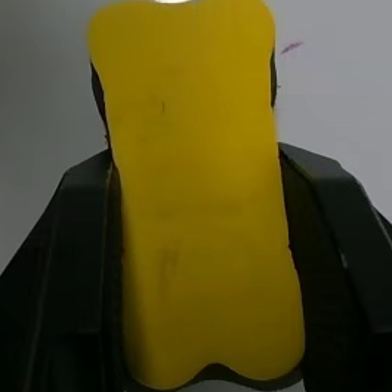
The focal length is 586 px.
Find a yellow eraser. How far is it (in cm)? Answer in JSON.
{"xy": [194, 192], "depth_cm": 8.3}
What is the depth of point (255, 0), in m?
0.098
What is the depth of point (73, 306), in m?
0.062
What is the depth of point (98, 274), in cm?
6.5
